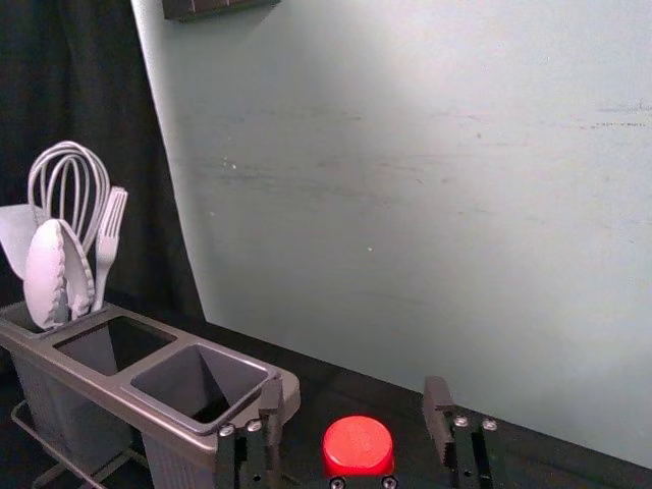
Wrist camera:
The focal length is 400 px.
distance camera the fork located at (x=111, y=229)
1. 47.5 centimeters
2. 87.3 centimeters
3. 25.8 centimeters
3. 25.8 centimeters
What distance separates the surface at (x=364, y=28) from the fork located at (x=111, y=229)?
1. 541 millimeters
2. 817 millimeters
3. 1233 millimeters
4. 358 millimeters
1. 541 millimeters
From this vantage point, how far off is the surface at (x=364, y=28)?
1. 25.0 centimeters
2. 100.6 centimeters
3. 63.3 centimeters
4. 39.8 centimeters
3. 63.3 centimeters
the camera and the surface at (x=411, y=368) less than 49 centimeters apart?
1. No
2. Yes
1. No
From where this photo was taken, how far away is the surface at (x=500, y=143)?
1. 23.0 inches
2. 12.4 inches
1. 23.0 inches
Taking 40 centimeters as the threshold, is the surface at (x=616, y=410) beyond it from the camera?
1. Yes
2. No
1. Yes
